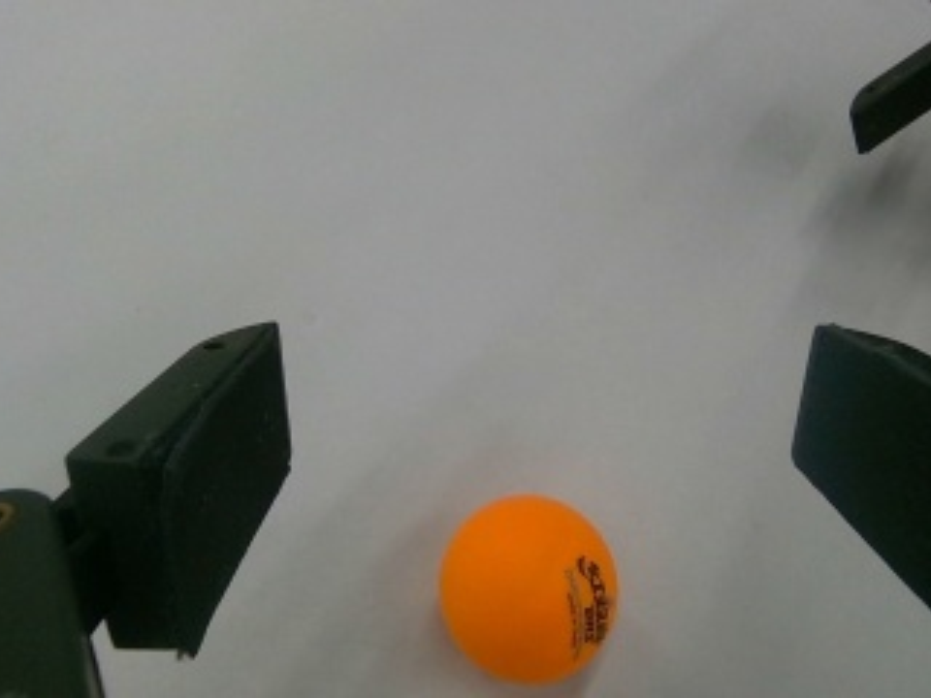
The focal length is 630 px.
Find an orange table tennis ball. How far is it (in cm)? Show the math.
Position in the image: (525, 580)
Endpoints: (440, 588), (615, 588)
Span in pixels = 615 − 440 = 175 px
Actual span ≈ 3.7 cm
Depth = focal length × actual span / span in pixels = 630 × 3.7 / 175 = 13.3 cm
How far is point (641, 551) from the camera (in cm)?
17.3
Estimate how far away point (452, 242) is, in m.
0.22
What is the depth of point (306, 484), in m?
0.17
